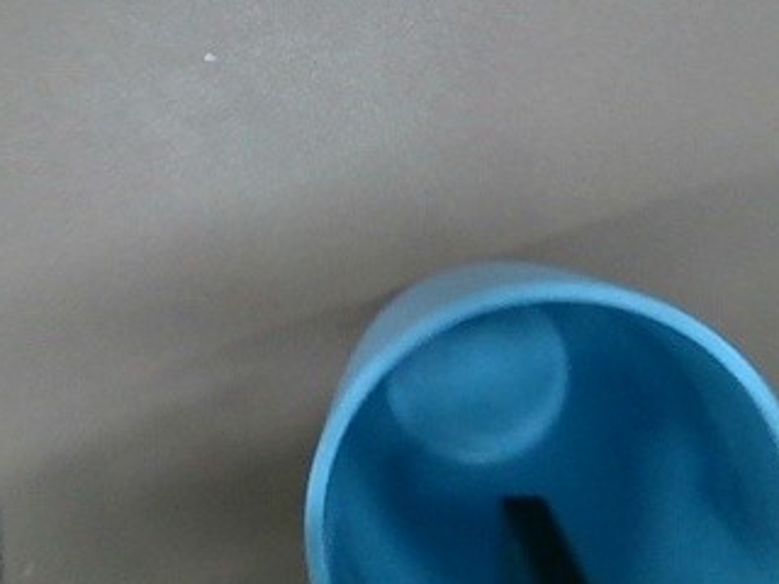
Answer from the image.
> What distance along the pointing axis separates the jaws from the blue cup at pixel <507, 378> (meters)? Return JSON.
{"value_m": 0.089}
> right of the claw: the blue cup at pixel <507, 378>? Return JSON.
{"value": true}
